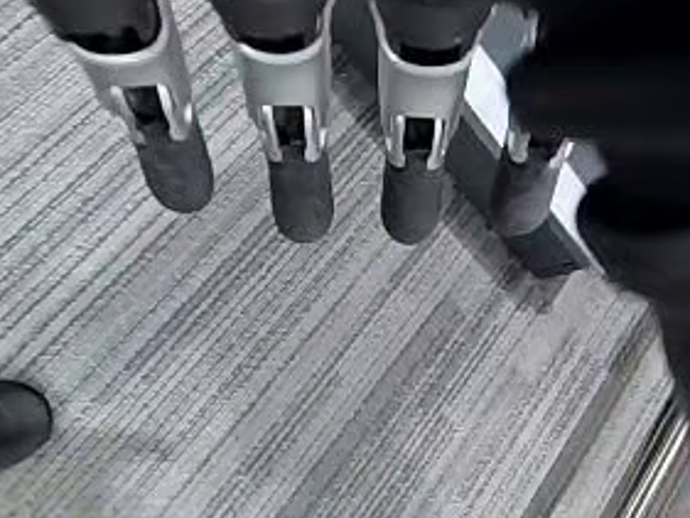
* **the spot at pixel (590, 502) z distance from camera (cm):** 72.4
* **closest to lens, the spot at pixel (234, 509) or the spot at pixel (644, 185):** spot at pixel (644, 185)
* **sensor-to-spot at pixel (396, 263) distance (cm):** 68.8
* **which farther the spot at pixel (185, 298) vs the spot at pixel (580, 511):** spot at pixel (580, 511)
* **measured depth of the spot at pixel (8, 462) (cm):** 52.6
